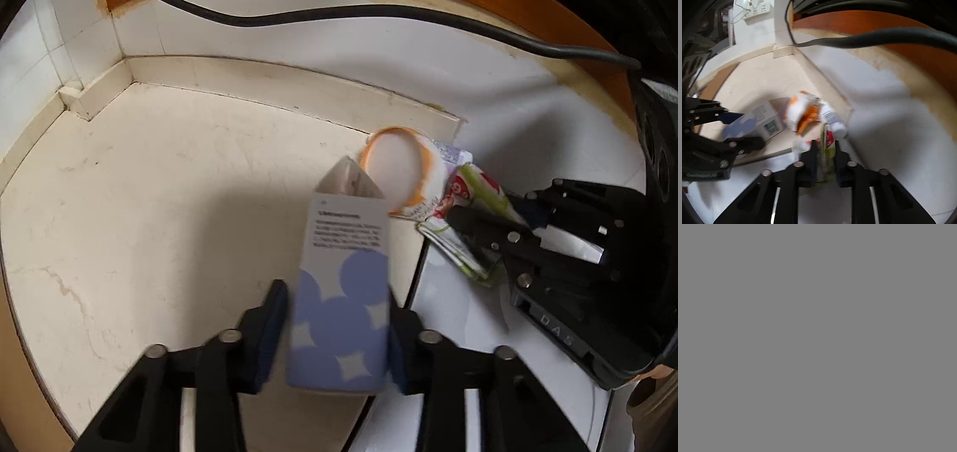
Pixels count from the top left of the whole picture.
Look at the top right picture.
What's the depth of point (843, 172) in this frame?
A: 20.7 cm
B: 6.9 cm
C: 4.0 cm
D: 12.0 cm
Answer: B
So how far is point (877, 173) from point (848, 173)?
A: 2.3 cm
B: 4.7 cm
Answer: A
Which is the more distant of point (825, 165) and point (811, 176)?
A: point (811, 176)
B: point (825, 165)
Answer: B
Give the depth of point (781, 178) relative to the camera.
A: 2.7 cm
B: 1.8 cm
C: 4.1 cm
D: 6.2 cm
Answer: D
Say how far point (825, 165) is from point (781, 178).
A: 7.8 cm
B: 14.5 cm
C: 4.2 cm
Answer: C
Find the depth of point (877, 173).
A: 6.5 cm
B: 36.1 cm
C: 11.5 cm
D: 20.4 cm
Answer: A
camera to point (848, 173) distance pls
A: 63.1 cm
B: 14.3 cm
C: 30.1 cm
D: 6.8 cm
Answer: D
